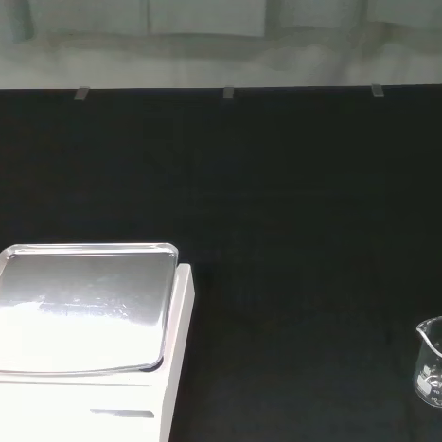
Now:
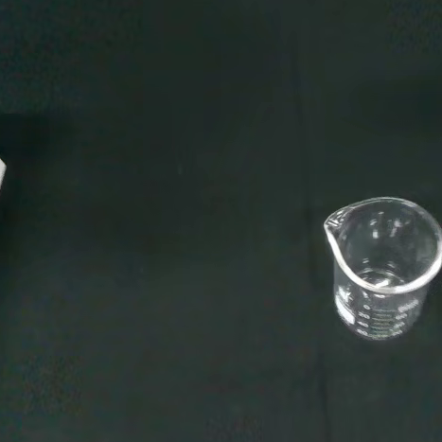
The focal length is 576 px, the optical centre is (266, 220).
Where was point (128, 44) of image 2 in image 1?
[261, 227]
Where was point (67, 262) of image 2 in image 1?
[242, 352]
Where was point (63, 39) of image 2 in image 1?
[218, 221]
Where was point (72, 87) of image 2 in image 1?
[229, 250]
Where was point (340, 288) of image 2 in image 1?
[425, 366]
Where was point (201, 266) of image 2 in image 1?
[327, 359]
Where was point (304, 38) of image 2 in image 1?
[372, 232]
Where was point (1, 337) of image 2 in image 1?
[207, 393]
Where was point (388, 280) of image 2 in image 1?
out of view
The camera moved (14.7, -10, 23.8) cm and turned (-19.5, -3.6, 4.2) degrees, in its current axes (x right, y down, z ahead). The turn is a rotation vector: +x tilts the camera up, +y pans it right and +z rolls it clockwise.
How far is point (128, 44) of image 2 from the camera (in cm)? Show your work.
In image 1: (261, 227)
Lens distortion: small
Without the rotation = (261, 227) rotated by (19.5, 3.6, -4.2) degrees = (291, 23)
Parallax in x = 291 - 128 = 163 px
Pixels from centre = 291 - 266 = 25 px
Depth = (focal length · move right - pixels from centre · move ahead) / parallax = (576 · 14.7 - 25 · 23.8) / 163 = (8467.2 - 595) / 163 = 7872.2 / 163 = 48.3 cm
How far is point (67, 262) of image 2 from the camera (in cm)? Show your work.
In image 1: (242, 352)
Lens distortion: small
Without the rotation = (242, 352) rotated by (19.5, 3.6, -4.2) degrees = (281, 154)
Parallax in x = 281 - 67 = 214 px
Pixels from centre = 281 - 266 = 15 px
Depth = (focal length · move right - pixels from centre · move ahead) / parallax = (576 · 14.7 - 15 · 23.8) / 214 = (8467.2 - 357) / 214 = 8110.2 / 214 = 37.9 cm
